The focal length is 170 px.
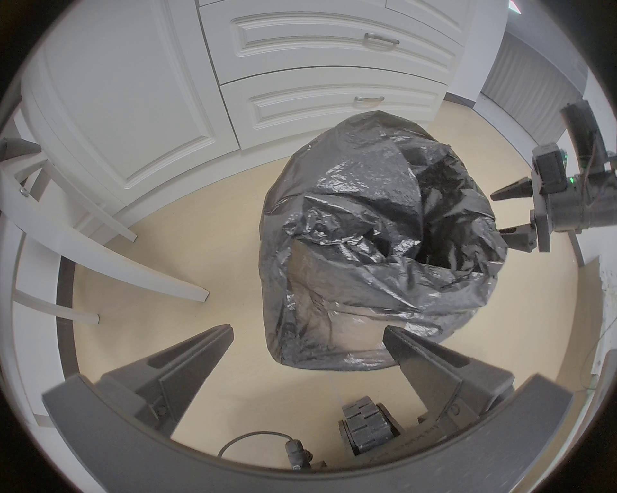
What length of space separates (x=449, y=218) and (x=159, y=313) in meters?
0.587

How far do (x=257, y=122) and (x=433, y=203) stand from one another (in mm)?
425

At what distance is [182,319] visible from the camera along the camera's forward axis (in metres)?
0.308

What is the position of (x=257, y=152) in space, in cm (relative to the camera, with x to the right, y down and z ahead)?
(-14.6, -27.7, 43.7)

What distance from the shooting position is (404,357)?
6.8 centimetres

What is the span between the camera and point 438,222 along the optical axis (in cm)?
16.4

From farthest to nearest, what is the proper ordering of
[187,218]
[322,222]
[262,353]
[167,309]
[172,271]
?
[187,218]
[172,271]
[167,309]
[262,353]
[322,222]

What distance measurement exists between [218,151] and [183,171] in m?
0.113

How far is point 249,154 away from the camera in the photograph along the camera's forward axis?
0.432 m

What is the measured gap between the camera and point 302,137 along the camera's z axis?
1.479ft

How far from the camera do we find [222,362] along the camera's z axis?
0.277 m

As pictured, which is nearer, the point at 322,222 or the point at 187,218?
the point at 322,222

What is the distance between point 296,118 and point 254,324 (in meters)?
0.517

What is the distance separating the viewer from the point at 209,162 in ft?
1.293

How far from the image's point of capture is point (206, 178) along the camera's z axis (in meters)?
0.434

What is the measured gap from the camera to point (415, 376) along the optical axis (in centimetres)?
5.7

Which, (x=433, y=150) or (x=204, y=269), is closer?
(x=433, y=150)

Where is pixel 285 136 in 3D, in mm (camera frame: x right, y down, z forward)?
(-63, -315, 421)

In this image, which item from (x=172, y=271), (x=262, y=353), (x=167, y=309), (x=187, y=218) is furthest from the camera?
(x=187, y=218)

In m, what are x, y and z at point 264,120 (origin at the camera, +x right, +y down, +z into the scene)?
(-0.109, -0.323, 0.355)

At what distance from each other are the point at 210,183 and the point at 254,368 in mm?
518

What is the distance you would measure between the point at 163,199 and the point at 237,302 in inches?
16.32

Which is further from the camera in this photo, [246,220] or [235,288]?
[246,220]
